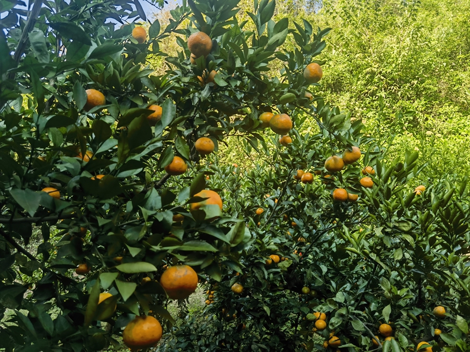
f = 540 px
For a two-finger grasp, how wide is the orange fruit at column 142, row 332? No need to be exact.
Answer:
70 mm
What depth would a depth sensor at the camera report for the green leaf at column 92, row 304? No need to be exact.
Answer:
833 mm
